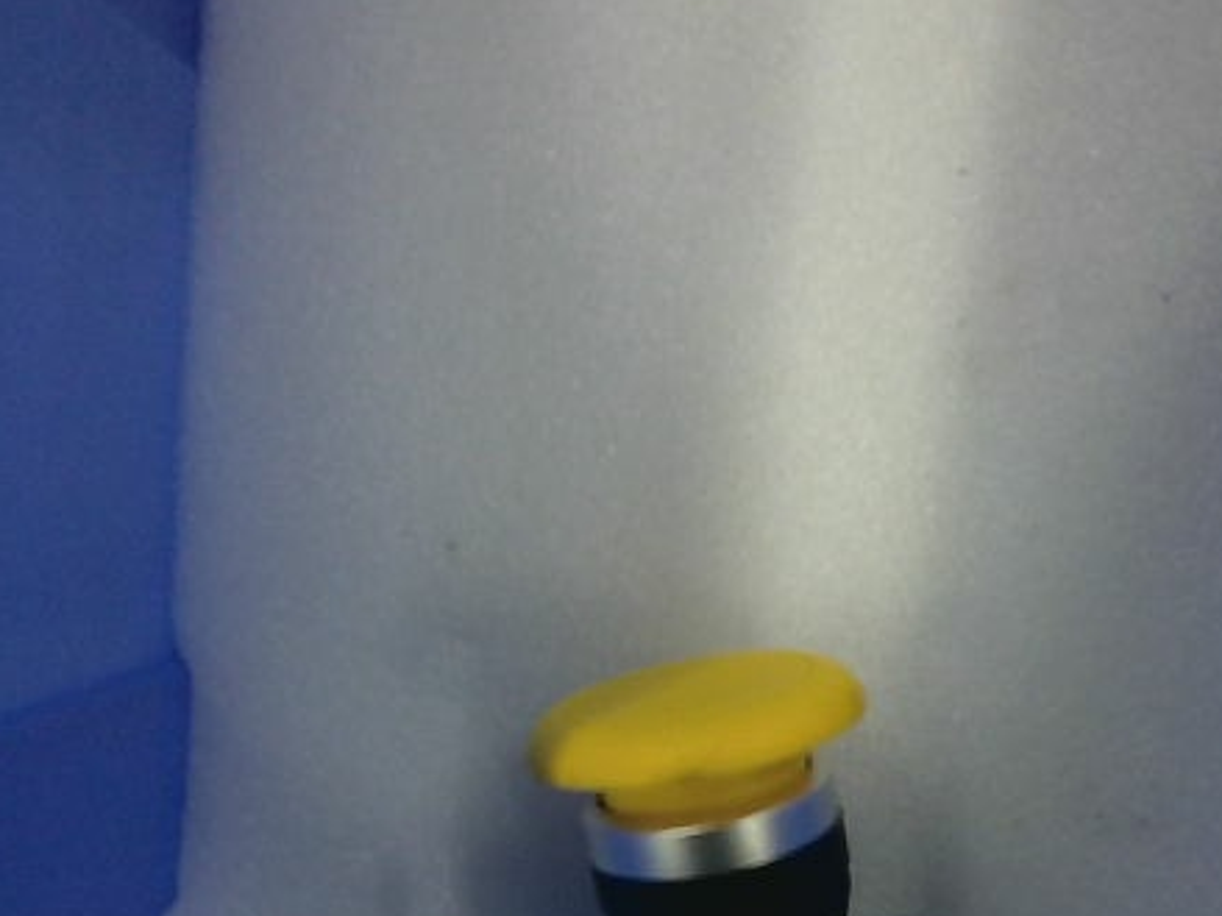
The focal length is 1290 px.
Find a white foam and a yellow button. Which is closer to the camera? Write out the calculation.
White foam: at (1073, 354), depth ≈ 16.6 cm
Yellow button: at (708, 739), depth ≈ 13.8 cm
Comparison: 13.8 < 16.6
Answer: yellow button
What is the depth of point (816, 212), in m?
0.163
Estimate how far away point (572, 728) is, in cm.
14.2
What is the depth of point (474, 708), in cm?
17.0
